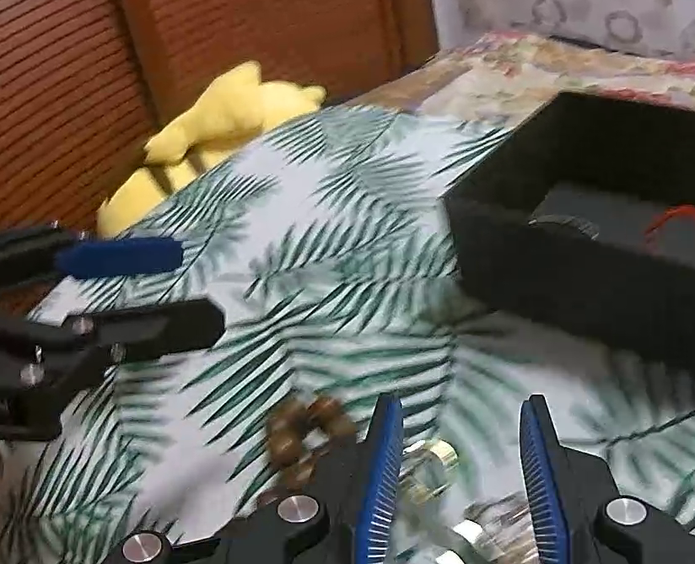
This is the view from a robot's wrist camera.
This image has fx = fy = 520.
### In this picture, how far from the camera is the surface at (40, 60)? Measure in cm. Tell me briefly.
The camera is separated from the surface at (40, 60) by 75.8cm.

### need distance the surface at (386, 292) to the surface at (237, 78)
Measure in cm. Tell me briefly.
The surface at (386, 292) and the surface at (237, 78) are 60.5cm apart.

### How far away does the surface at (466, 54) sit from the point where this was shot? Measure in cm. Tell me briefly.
The surface at (466, 54) lies at roughly 131.6cm from the camera.

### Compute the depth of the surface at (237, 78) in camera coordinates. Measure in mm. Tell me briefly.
The distance from the camera to the surface at (237, 78) is 742mm.

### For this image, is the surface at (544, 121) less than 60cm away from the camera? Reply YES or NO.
YES

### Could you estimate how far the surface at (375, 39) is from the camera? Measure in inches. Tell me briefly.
The surface at (375, 39) appears at a camera distance of 51.3in.

